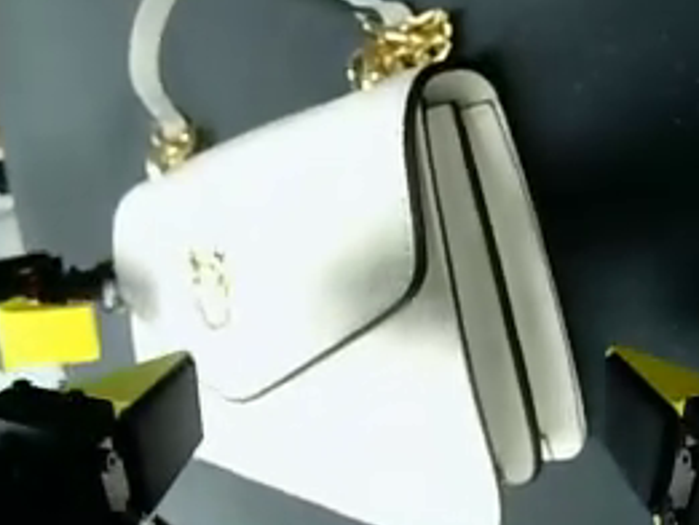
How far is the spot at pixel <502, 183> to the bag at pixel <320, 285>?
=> 2.3 inches
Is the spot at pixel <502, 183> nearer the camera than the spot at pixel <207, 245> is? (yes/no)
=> yes
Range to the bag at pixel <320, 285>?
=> 6.2 inches
